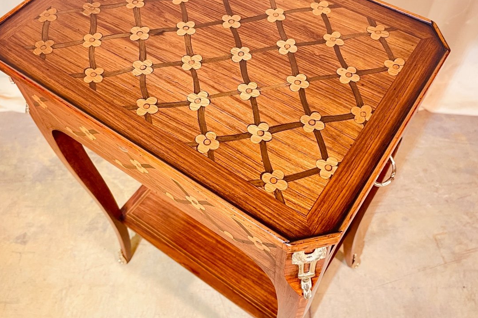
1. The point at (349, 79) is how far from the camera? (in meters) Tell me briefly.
Close to 1.32 metres.
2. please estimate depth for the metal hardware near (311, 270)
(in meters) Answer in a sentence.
I'd say 1.21 metres.
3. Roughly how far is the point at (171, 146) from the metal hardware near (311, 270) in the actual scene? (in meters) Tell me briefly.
Just about 0.31 metres.
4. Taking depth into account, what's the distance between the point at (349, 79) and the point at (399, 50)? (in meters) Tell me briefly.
Looks like 0.12 metres.
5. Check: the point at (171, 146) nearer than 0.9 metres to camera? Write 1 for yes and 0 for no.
0
